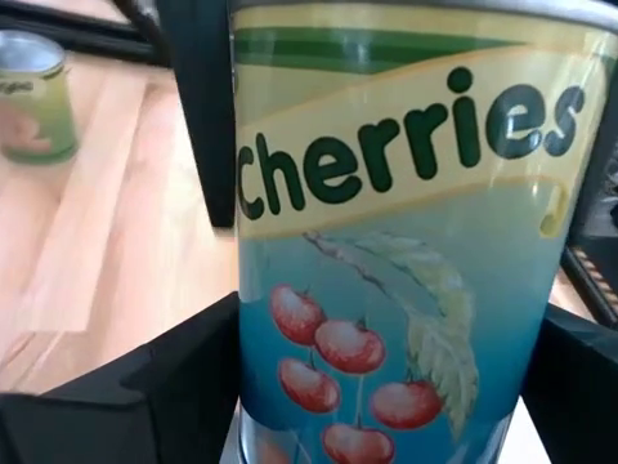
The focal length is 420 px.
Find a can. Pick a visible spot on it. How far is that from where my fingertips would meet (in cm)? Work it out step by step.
Where the fingertips would meet: at (380, 306), depth ≈ 10.9 cm
Can: at (17, 58), depth ≈ 34.9 cm
Forward = object depth - fingertip depth = 34.9 - 10.9 = 24.0 cm
Right of the fingertips ≈ -28.2 cm
Down from the fingertips ≈ -16.7 cm
Total distance = √(forward² + right² + down²) = √(24.0² + (-28.2)² + (-16.7)²) = 40.6 cm
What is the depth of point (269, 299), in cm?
7.2
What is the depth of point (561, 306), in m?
0.491
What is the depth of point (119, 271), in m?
0.352
